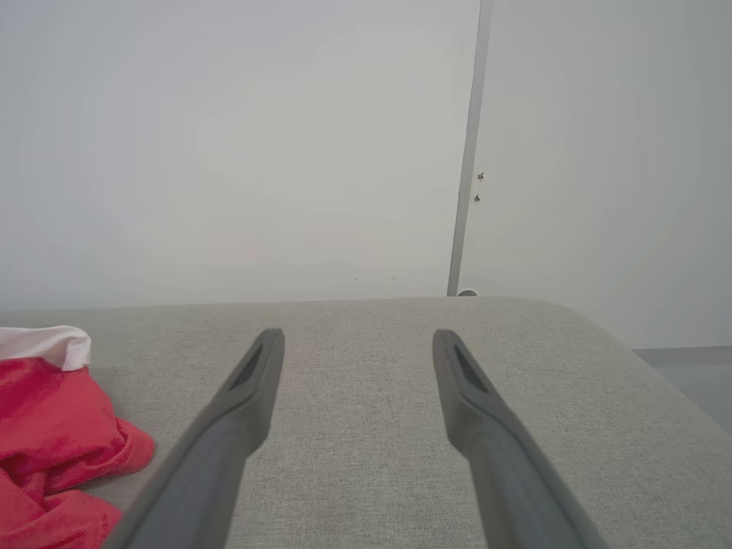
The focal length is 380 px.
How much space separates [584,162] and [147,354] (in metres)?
0.679

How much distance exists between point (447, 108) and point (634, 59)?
0.300 meters

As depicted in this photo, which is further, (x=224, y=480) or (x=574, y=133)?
(x=574, y=133)

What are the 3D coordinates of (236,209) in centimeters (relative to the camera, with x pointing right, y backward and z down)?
(-19.7, -57.4, -10.0)

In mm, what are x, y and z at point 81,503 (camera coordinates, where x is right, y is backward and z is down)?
(-147, -186, 119)

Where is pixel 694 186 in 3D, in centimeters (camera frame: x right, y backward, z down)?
(57.6, -66.3, -15.5)

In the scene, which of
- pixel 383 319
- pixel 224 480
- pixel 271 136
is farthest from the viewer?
pixel 271 136

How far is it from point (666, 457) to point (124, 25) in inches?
27.69

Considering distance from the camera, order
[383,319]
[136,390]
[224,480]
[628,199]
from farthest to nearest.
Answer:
[628,199], [383,319], [136,390], [224,480]

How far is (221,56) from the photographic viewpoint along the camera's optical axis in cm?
48.4

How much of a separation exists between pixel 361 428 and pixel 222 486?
0.712 ft

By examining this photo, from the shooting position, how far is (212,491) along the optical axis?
0.215 feet

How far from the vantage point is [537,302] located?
1.613ft

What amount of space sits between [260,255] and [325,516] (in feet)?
1.491

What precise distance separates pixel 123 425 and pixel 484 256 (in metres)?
0.599

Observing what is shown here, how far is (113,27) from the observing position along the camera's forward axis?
1.487 feet

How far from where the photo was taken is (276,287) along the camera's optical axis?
636 mm

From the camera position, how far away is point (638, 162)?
63.5 centimetres

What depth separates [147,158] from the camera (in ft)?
1.728

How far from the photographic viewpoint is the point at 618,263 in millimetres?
716

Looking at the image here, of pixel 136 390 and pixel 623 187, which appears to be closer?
pixel 136 390

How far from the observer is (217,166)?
543 mm

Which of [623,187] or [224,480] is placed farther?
[623,187]
